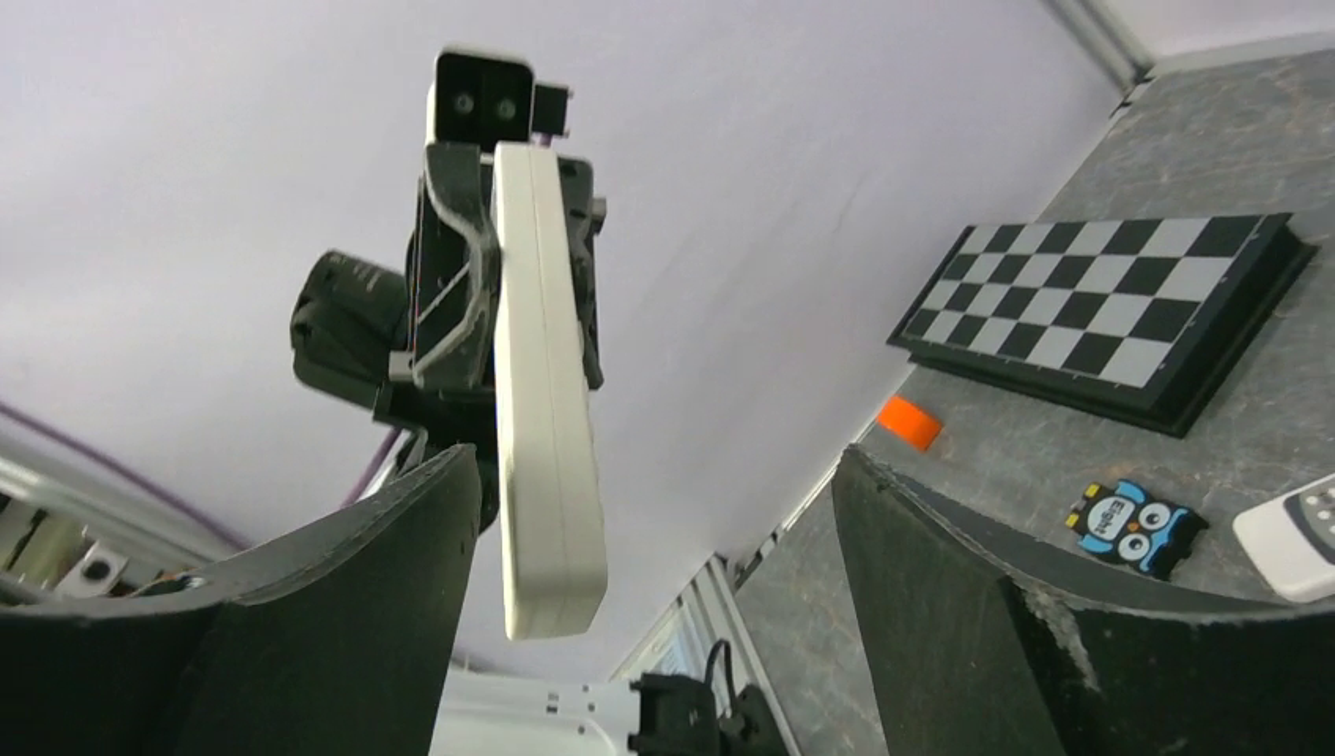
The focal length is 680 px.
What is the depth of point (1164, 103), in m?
0.647
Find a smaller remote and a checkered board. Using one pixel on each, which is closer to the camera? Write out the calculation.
Smaller remote: at (1286, 528), depth ≈ 36.4 cm
Checkered board: at (1101, 315), depth ≈ 51.7 cm
Depths: 36.4 < 51.7
Closer: smaller remote
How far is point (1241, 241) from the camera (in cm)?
45.7
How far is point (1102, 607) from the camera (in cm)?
6.4
